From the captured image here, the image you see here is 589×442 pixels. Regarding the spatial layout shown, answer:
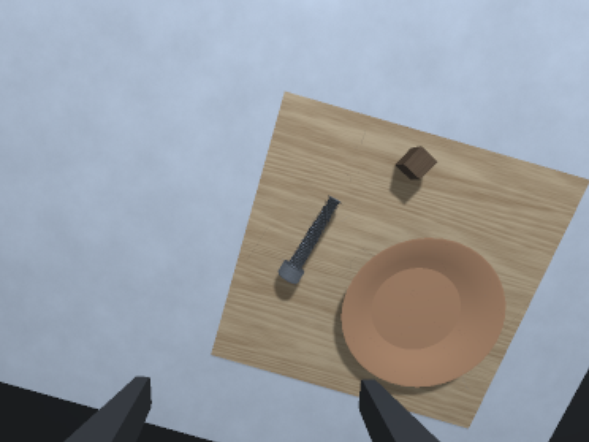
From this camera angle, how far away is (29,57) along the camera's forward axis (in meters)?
0.36

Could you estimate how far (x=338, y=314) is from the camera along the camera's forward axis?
43.3 centimetres

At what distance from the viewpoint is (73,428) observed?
4.233 ft

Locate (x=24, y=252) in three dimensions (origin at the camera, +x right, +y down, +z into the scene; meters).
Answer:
(-0.388, 0.047, 0.388)

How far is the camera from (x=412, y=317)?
1.433 ft

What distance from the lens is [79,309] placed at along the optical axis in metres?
0.41

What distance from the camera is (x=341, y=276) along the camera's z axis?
42.5 cm

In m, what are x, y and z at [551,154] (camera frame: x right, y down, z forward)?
(0.315, -0.080, 0.424)

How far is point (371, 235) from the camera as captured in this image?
420 mm

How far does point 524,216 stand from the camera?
1.416ft
